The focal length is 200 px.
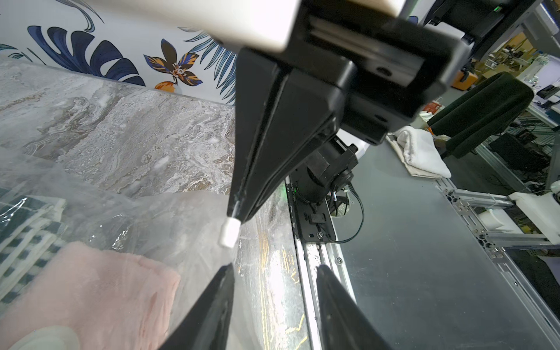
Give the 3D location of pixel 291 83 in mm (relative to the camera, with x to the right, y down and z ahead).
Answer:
(6, -29, 73)

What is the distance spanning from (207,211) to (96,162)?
19.6cm

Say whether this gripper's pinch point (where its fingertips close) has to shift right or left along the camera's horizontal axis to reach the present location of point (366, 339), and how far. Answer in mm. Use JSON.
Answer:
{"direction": "right", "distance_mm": 26}

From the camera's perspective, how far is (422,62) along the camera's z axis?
0.211 ft

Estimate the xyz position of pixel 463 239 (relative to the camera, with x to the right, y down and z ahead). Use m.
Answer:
(0.471, 0.173, 0.491)

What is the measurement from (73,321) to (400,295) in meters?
0.461

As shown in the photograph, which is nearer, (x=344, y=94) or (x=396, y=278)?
(x=344, y=94)

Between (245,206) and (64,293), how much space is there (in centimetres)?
28.0

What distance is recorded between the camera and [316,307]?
0.295 metres

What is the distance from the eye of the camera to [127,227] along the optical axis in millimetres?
280

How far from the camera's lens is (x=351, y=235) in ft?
1.284

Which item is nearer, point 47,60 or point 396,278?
point 396,278

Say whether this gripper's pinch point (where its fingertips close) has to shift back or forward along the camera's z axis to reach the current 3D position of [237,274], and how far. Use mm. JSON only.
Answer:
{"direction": "forward", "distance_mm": 193}

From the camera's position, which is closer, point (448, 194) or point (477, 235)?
point (477, 235)

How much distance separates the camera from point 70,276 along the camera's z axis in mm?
231

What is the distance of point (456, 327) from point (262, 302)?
35.1cm

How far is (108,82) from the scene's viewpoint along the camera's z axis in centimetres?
43.8

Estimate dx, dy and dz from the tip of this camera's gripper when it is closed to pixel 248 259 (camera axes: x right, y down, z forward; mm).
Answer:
(-43, 87, 211)

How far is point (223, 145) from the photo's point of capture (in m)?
0.436

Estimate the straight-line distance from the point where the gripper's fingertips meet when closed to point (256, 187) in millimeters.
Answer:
42

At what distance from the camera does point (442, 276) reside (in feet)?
1.312

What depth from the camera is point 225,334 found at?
0.081 m

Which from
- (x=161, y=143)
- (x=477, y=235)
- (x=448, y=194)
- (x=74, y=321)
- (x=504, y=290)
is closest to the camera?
(x=74, y=321)

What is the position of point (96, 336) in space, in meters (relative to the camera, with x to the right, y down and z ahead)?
(-0.193, 0.172, 0.210)

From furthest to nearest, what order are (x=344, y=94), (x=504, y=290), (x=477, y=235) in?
1. (x=477, y=235)
2. (x=504, y=290)
3. (x=344, y=94)

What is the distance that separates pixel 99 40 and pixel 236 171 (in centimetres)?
59.4

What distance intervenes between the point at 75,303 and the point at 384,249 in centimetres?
47.6
